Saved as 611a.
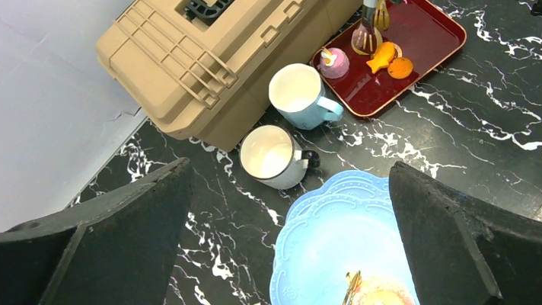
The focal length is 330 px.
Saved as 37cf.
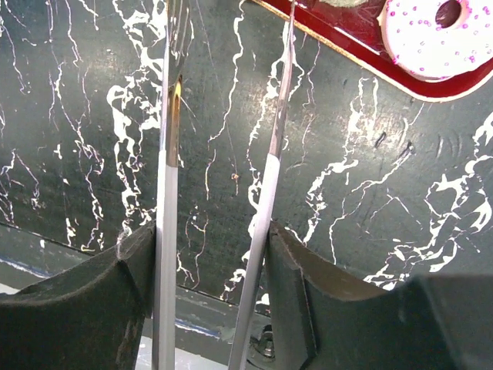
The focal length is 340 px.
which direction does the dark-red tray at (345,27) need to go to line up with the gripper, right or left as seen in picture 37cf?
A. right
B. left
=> B
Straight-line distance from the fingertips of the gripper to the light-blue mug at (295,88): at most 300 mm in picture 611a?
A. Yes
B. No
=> B
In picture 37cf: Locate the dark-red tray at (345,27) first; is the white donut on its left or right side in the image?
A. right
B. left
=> A
